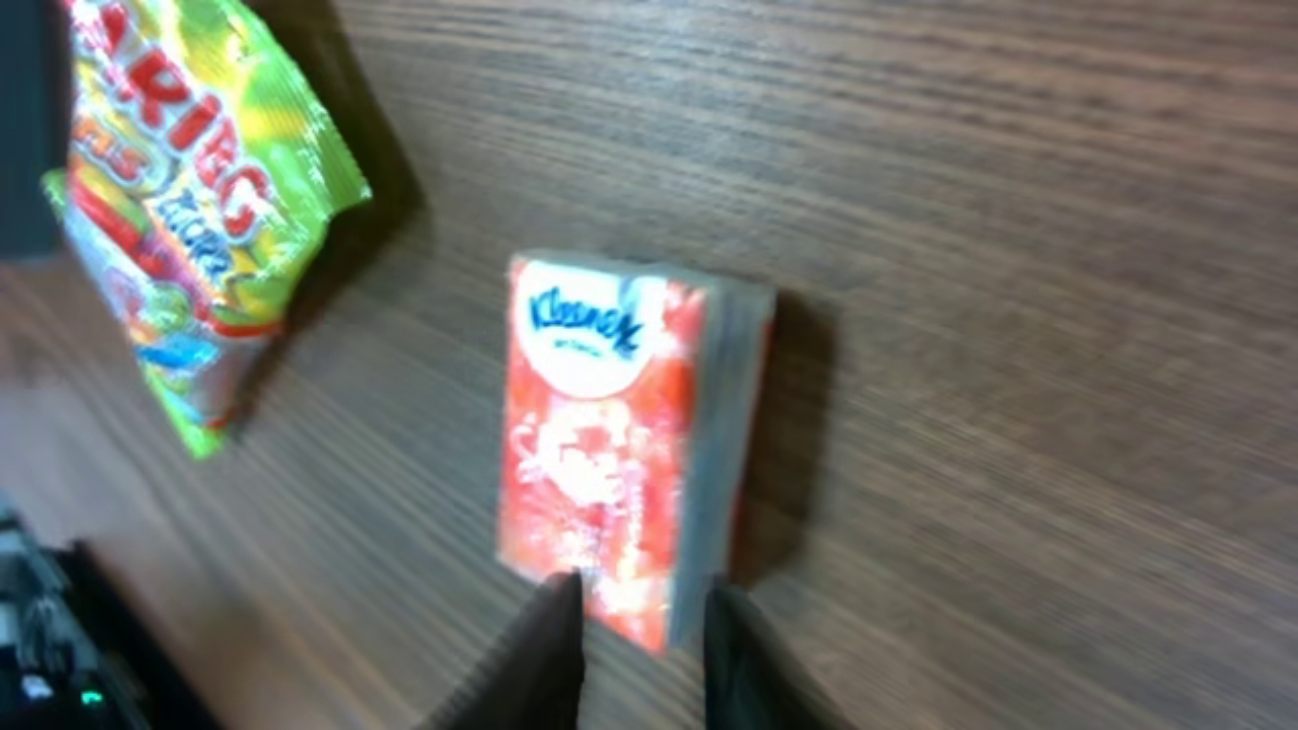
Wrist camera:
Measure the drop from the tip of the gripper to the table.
5.5 centimetres
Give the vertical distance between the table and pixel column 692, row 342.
3.4 centimetres
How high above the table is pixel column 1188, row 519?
0.0 centimetres
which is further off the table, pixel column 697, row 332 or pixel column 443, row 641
pixel column 697, row 332
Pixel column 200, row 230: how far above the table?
3.5 centimetres
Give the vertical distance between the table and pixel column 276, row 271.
2.6 centimetres
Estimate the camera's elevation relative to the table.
12.7 centimetres
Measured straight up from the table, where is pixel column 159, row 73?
3.8 centimetres
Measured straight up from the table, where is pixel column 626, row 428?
3.6 centimetres
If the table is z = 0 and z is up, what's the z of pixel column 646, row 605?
3.6 centimetres
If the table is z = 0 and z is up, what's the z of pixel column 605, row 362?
3.7 centimetres
